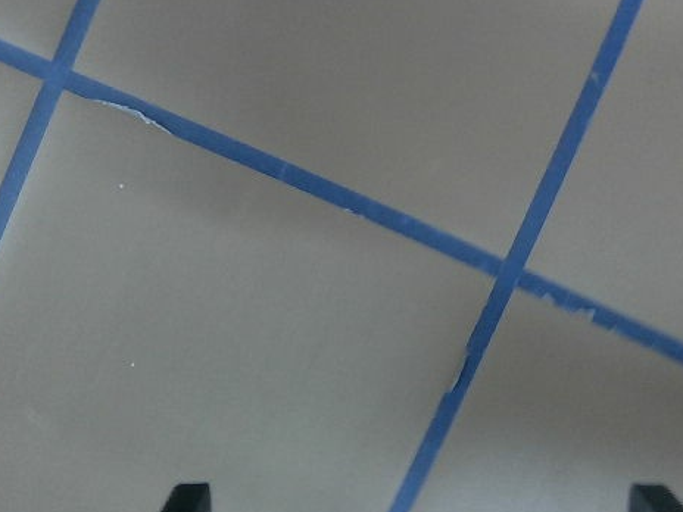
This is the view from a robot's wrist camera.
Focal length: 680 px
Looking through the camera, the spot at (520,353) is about 0.346 m away.
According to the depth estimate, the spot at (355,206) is 0.343 m from the camera.
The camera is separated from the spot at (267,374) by 0.350 m.
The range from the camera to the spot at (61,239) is 0.347 m.
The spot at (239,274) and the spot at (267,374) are 0.053 m apart.
